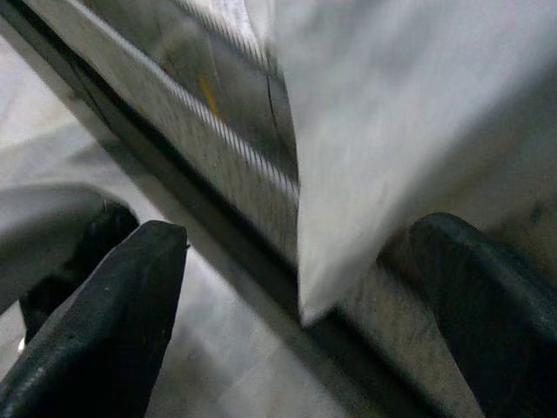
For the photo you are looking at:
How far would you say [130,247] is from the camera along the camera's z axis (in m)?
0.077

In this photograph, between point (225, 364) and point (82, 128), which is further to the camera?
point (82, 128)

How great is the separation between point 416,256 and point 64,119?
95.4cm

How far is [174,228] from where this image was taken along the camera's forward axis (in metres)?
0.090

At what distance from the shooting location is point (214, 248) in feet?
2.137

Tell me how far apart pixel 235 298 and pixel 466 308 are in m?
0.553

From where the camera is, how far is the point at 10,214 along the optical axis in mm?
268

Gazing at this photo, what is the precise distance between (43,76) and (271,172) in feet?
3.093

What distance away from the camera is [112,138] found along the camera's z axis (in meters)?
0.807

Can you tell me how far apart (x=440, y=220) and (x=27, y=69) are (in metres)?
1.159

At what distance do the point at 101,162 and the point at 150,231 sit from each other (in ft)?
2.573

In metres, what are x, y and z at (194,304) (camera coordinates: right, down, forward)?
(-0.144, 0.167, 0.598)

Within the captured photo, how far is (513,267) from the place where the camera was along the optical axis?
6.9 cm

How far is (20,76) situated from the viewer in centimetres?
91.8

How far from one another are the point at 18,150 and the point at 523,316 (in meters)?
0.991

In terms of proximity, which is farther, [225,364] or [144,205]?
[144,205]

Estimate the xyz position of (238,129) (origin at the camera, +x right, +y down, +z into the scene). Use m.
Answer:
(-0.033, -0.061, 0.280)

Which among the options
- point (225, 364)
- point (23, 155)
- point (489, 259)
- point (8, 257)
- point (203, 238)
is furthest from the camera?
point (23, 155)

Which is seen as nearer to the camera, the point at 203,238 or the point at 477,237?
the point at 477,237

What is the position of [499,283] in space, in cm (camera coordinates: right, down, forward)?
(4.2, 1.5, 6.7)

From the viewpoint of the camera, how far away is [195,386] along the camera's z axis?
53.3 centimetres

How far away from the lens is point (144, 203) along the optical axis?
0.710m

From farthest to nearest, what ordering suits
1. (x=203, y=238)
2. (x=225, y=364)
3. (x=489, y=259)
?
(x=203, y=238) → (x=225, y=364) → (x=489, y=259)
